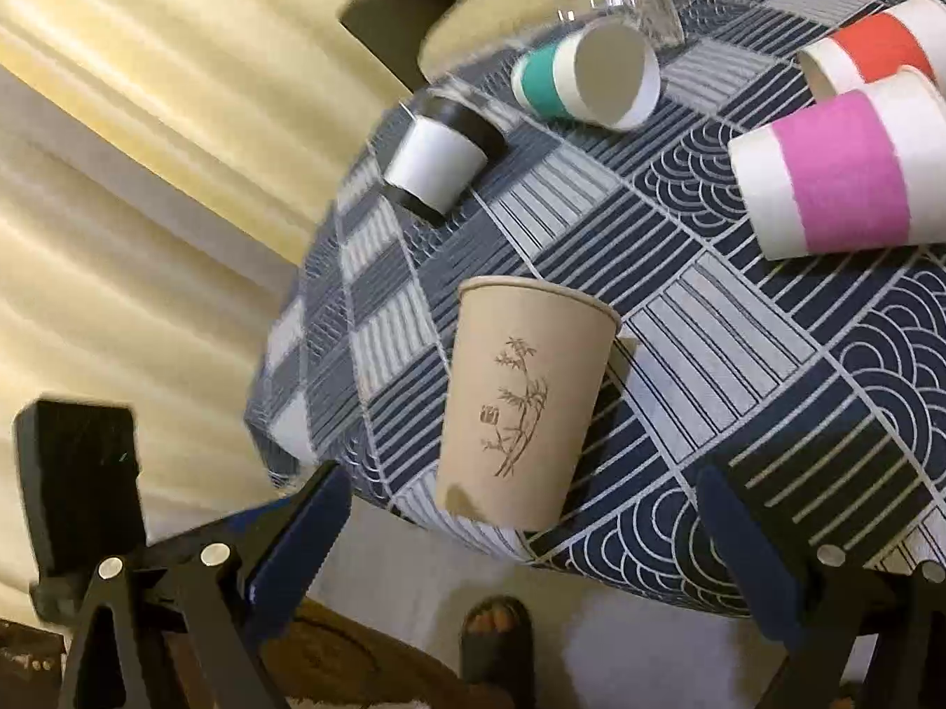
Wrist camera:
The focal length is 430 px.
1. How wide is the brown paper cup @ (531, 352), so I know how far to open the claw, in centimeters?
5.4 centimetres
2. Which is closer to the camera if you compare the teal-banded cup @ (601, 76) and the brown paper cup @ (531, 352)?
the brown paper cup
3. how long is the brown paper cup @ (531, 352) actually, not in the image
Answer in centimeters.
8.8 centimetres
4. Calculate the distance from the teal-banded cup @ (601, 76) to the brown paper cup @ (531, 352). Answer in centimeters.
18.8 centimetres
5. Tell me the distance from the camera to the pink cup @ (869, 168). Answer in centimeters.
9.9 centimetres
